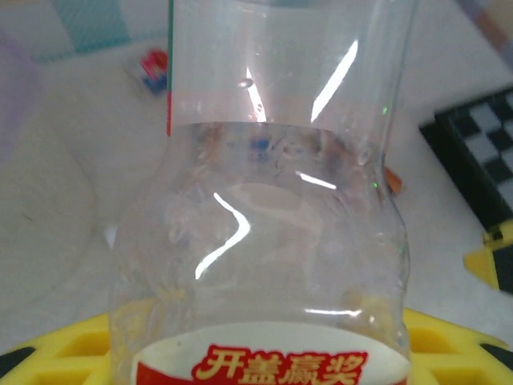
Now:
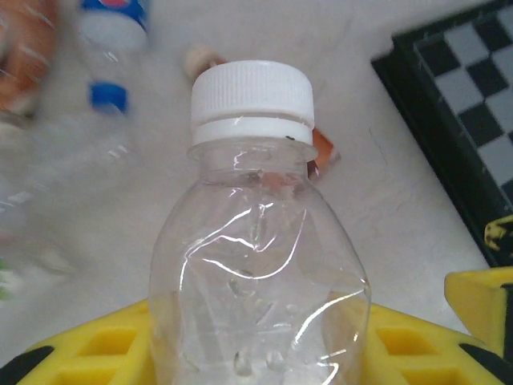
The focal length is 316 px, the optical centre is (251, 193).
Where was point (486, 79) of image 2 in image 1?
[500, 141]
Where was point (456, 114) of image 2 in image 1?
[480, 163]
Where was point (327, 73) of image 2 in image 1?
[389, 135]
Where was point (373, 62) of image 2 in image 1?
[420, 128]
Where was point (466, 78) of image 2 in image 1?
[486, 140]
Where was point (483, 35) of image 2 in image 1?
[497, 112]
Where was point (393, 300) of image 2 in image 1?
[442, 286]
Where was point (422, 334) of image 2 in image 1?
on the gripper
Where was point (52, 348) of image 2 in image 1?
on the gripper
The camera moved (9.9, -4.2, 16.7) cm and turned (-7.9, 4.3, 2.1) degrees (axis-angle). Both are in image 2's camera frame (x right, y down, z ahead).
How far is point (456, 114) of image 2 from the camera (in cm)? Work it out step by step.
Match in image 1: (480, 163)
Lens distortion: small
Without the rotation = (480, 163) rotated by (7.9, -4.3, -2.1) degrees = (449, 113)
Shift in x = 449 - 456 = -7 px, too small to triangulate
Depth by eye ≈ 30.3 cm
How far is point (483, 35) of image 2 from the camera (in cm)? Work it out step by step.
Match in image 1: (497, 112)
Lens distortion: small
Without the rotation = (497, 112) rotated by (7.9, -4.3, -2.1) degrees = (467, 61)
Shift in y = 61 - 35 = 26 px
Pixels from centre = 61 - 193 = -132 px
Depth = (focal length * move down - pixels from centre * move ahead) / shift = (316 * (-4.2) - (-132) * 16.7) / 26 = (-1327.2 - (-2204.4)) / 26 = 877.2 / 26 = 33.7 cm
